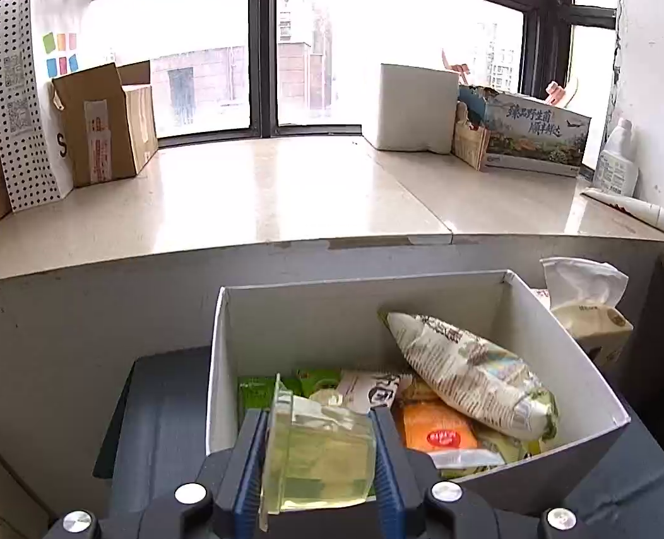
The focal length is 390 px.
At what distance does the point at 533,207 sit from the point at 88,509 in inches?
39.44

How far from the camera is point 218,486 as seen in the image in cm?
7.9

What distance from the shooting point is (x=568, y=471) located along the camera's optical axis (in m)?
0.214

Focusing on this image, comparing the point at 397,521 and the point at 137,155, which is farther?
the point at 137,155

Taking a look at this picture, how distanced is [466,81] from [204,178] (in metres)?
0.629

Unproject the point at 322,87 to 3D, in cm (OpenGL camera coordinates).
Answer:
(-1.8, 43.7, -85.6)

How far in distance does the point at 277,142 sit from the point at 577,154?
67.9 cm

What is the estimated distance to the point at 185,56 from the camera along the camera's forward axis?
2.443ft

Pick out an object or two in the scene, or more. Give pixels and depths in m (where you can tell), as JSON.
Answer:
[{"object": "white box", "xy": [546, 345], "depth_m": 0.312}, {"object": "clear jelly cup", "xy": [317, 454]}, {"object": "large white-green bag", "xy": [471, 375], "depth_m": 0.290}, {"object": "orange packet", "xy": [437, 432], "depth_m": 0.273}, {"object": "window sill", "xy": [295, 198]}]

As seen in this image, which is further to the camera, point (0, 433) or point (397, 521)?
point (0, 433)

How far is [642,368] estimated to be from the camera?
70.7 cm

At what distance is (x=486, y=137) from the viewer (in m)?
0.651

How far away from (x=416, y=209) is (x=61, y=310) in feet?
1.456

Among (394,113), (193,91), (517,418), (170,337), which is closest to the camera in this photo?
(517,418)

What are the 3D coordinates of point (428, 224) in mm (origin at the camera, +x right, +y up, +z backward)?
(112, 54, -439)

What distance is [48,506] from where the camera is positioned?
0.554 m

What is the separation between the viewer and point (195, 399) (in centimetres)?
36.6

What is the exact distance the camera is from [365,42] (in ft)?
2.672
